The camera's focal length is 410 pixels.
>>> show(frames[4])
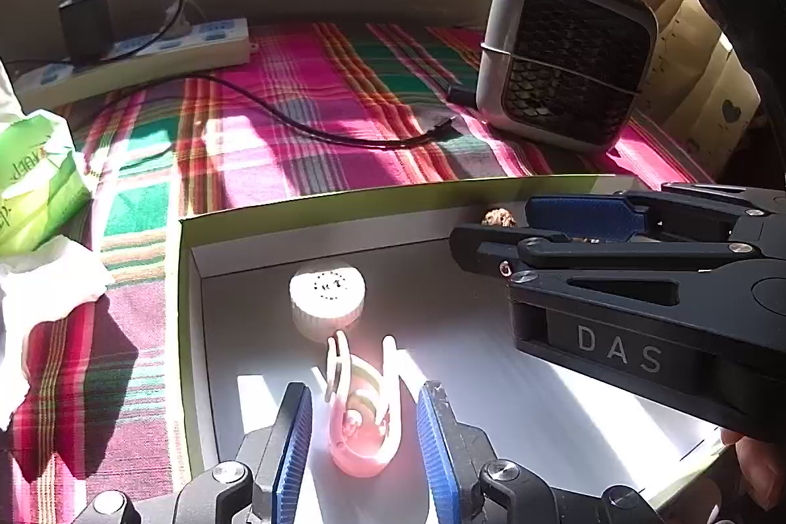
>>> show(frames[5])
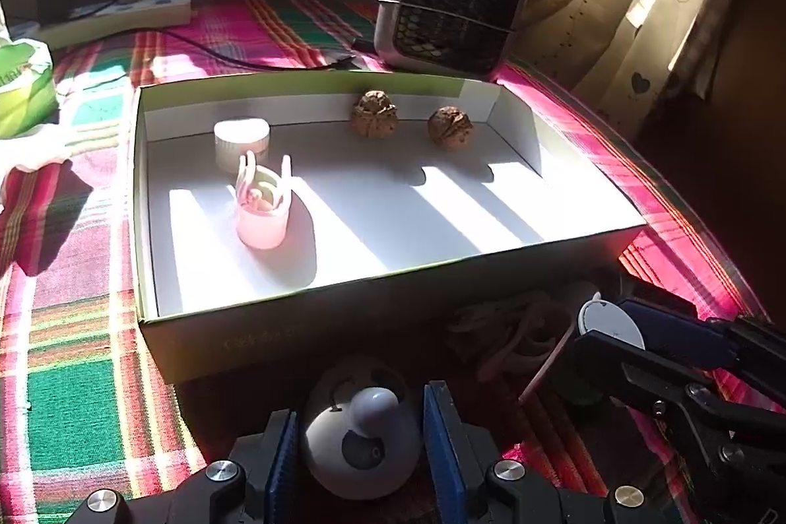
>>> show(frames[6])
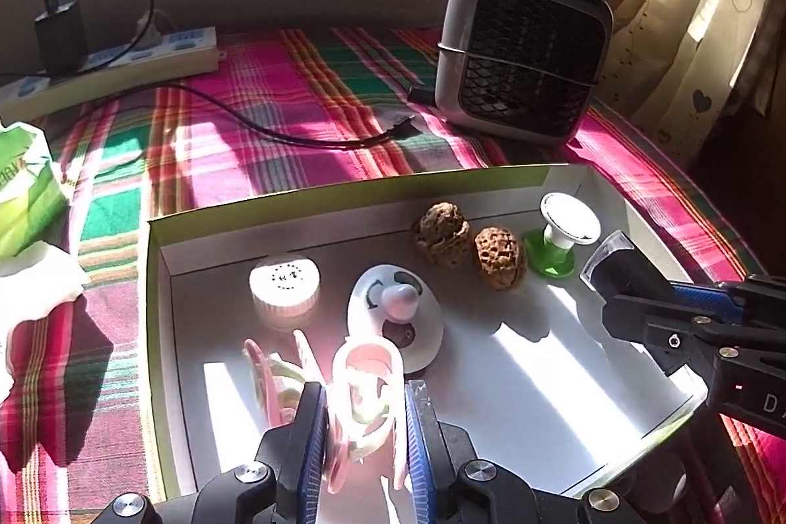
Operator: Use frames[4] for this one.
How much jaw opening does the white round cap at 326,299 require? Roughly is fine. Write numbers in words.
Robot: Twenty-six millimetres.
